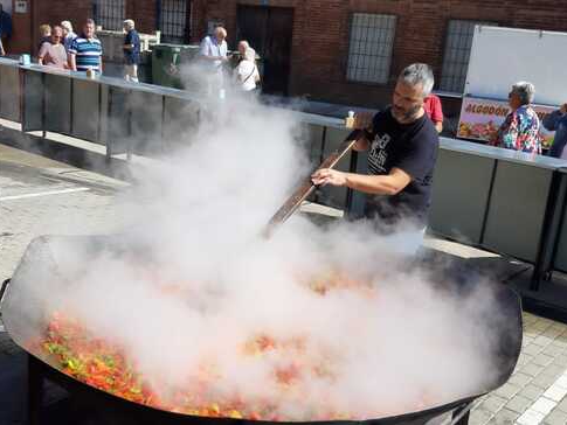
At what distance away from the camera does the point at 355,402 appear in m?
2.47

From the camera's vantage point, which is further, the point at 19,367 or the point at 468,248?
the point at 468,248

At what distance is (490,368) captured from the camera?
8.83 ft

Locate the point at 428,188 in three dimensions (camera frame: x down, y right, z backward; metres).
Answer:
(-0.13, 0.80, -3.71)

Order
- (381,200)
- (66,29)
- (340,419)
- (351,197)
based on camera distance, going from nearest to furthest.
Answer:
(340,419) < (381,200) < (351,197) < (66,29)

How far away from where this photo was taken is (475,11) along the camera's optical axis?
1532 centimetres

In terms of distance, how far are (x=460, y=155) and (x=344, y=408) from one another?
14.0 ft

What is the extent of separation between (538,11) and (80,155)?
410 inches

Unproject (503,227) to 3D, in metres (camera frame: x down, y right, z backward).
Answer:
(0.13, 1.96, -6.05)

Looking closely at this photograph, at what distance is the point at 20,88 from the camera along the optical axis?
32.7ft

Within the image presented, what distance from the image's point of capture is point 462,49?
1581cm

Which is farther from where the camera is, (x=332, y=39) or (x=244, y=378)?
(x=332, y=39)

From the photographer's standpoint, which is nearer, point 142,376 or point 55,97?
point 142,376

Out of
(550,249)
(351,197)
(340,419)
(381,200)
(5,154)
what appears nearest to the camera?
(340,419)

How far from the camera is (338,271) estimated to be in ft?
11.3

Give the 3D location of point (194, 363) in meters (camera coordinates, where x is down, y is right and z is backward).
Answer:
(0.58, -0.34, -2.55)

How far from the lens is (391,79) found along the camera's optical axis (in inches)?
651

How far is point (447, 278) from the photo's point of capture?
10.6ft

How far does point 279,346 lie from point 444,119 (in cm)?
1376

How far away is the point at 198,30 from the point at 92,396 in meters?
17.3

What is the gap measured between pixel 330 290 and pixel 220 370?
0.85 metres

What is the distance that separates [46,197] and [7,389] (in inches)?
158

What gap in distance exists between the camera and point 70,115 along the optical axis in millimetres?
9598
